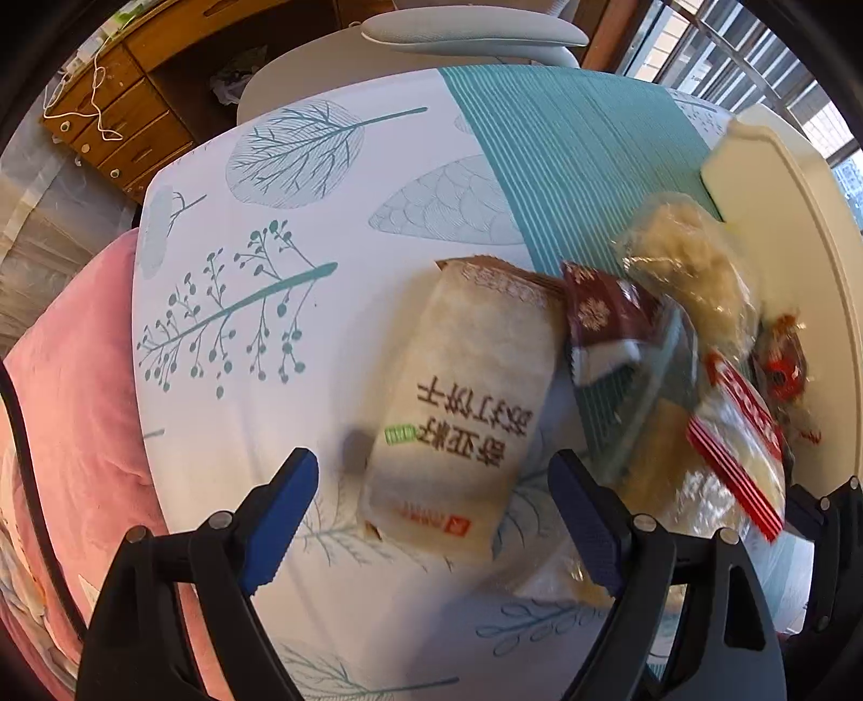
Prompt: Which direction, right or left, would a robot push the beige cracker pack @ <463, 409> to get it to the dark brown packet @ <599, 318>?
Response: right

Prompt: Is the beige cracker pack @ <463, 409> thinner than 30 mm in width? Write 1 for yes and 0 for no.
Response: 0

